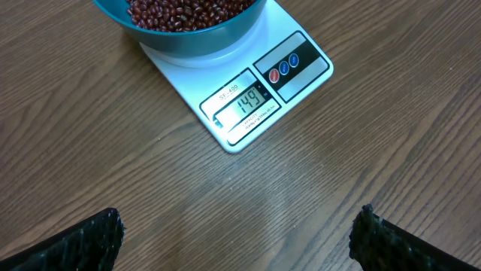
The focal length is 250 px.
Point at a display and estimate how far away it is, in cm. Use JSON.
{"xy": [249, 100], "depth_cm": 25.5}
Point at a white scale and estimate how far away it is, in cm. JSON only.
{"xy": [241, 85], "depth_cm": 25.7}
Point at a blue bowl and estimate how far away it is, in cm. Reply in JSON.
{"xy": [183, 44], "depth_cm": 19.6}
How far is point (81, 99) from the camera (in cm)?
27.4
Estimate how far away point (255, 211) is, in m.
0.25
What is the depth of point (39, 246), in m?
0.06
